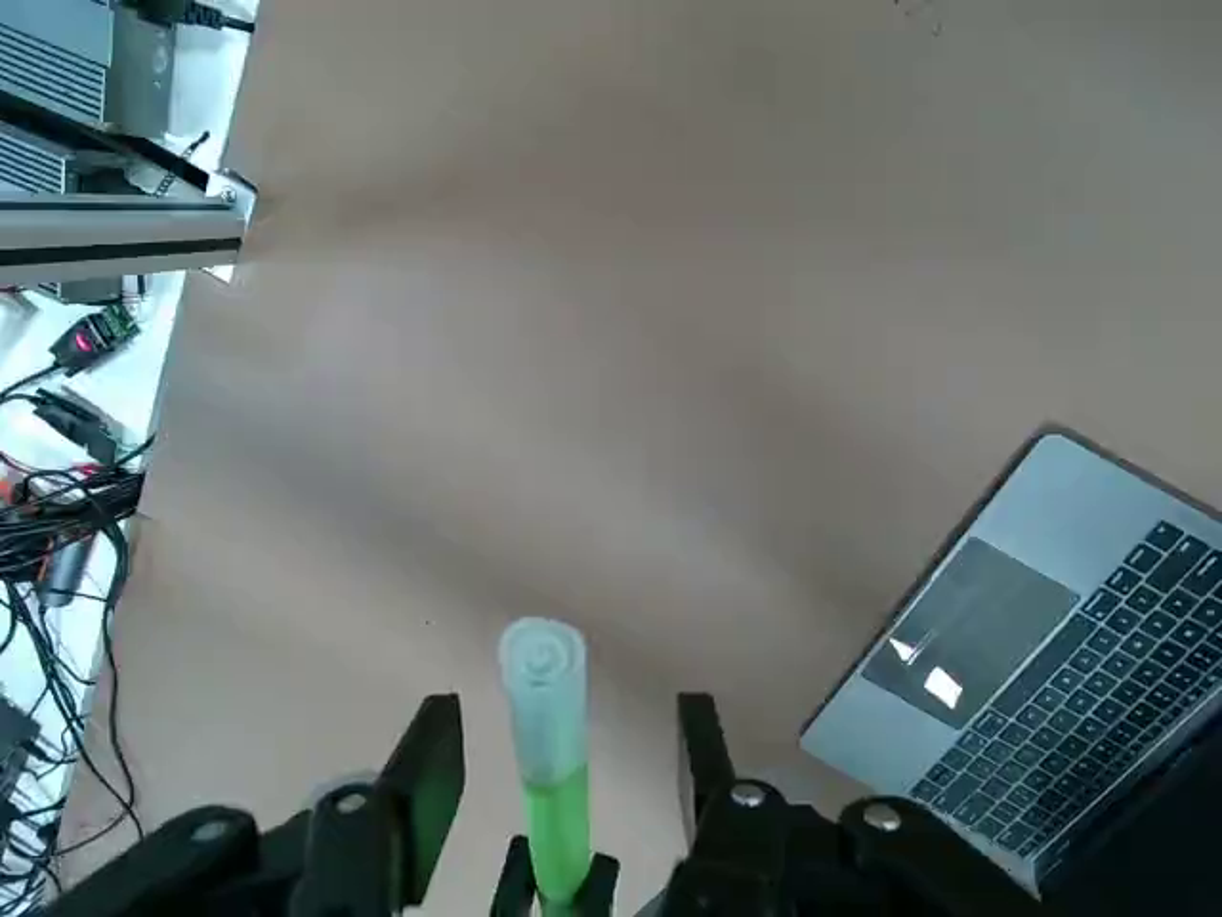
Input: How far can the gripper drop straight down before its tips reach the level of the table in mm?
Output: ~390 mm.
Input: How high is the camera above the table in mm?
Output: ~513 mm.
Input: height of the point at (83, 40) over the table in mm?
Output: ~53 mm.
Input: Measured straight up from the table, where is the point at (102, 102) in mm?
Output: ~53 mm.
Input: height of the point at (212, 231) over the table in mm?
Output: ~40 mm.
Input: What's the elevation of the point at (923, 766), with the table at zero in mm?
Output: ~0 mm.
